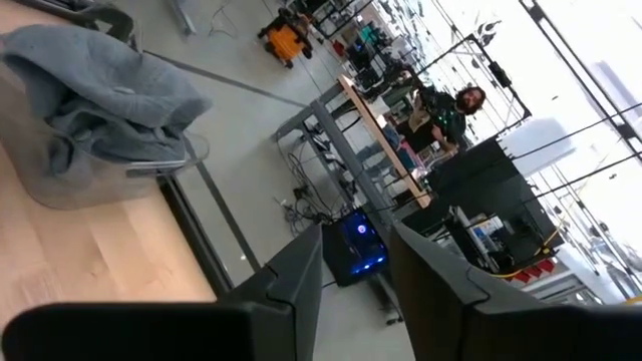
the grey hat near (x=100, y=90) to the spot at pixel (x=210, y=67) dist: 267 centimeters
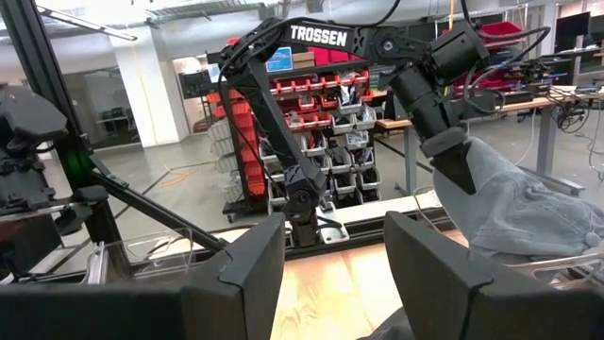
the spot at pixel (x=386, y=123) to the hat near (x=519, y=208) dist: 193 centimeters
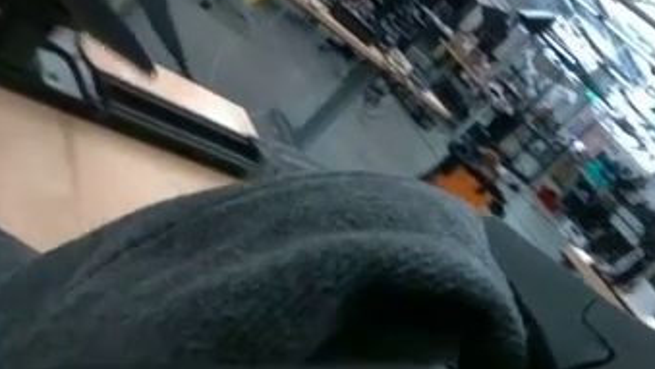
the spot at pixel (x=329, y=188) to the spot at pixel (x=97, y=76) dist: 63 centimeters
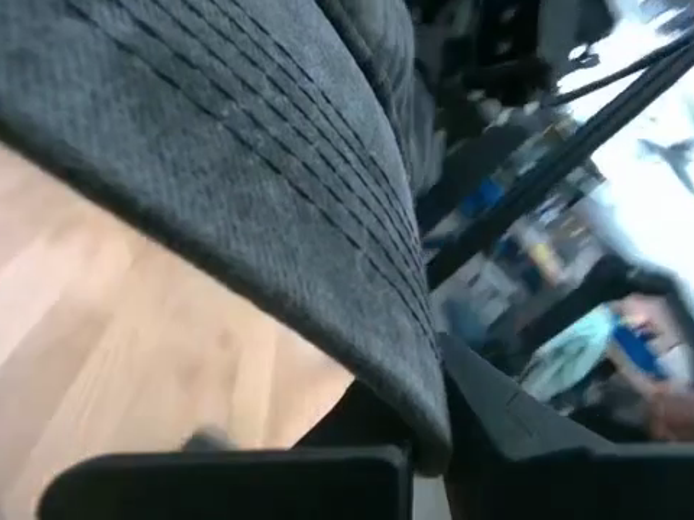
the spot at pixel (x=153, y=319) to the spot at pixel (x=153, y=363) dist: 6 centimeters
